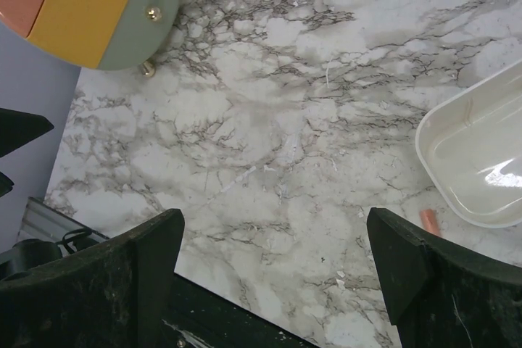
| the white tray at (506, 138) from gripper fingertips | 257 mm |
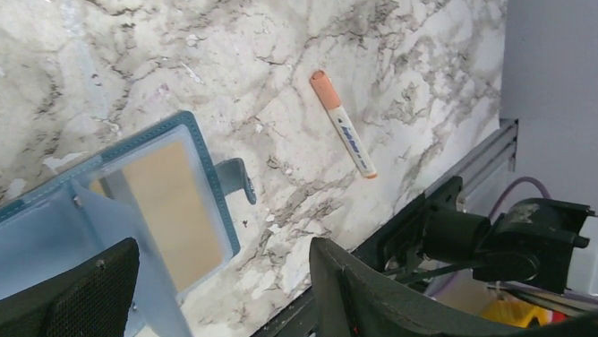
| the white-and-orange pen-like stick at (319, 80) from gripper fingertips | 183 mm |
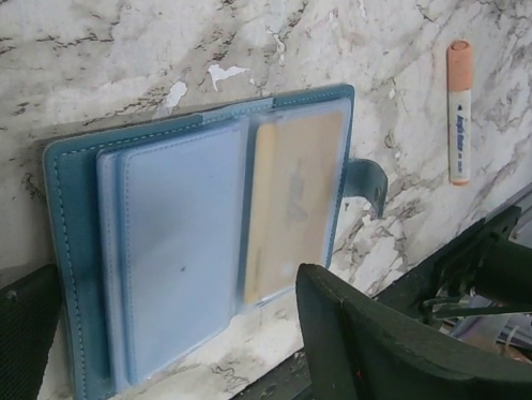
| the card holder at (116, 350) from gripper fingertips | 41 mm |
